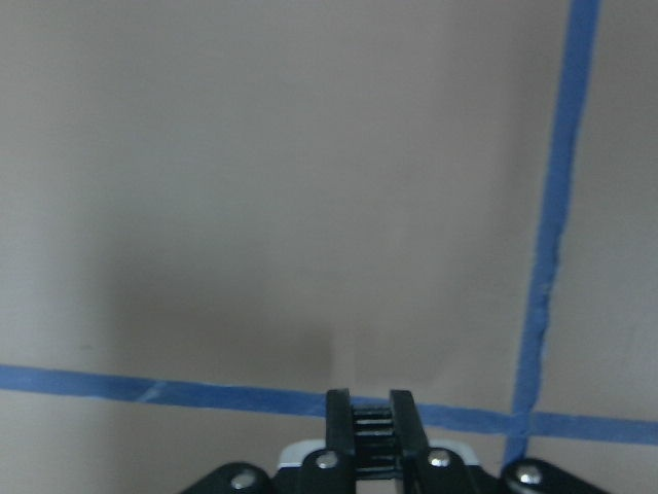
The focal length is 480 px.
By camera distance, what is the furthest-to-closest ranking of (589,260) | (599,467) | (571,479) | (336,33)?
1. (599,467)
2. (589,260)
3. (336,33)
4. (571,479)

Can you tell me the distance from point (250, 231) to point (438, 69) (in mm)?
90

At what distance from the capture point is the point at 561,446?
0.675ft

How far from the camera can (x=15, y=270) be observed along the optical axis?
187 mm

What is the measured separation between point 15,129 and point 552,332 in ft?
0.718

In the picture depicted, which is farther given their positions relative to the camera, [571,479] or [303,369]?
[303,369]

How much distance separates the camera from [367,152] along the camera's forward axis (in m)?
0.176

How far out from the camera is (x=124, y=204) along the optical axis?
181mm

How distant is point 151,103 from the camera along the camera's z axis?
17.2 cm

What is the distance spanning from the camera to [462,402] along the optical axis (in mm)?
201

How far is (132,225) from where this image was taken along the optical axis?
18.3 centimetres

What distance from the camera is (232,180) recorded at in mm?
179

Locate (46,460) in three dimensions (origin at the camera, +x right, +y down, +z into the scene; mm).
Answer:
(-125, 91, 204)

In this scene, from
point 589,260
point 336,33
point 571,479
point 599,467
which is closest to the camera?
point 571,479

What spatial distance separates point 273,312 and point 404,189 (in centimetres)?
7.0

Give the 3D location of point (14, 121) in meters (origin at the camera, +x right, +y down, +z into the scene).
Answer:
(-0.117, -0.046, 0.173)

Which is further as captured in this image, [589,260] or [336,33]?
[589,260]

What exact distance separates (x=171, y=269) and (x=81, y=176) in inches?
1.85

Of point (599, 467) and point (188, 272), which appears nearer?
point (188, 272)

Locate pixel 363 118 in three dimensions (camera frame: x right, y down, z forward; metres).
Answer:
(0.009, -0.047, 0.173)

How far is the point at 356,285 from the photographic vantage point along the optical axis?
0.189m

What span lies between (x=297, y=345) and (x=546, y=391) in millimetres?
105

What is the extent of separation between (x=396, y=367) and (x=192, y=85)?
13.3cm
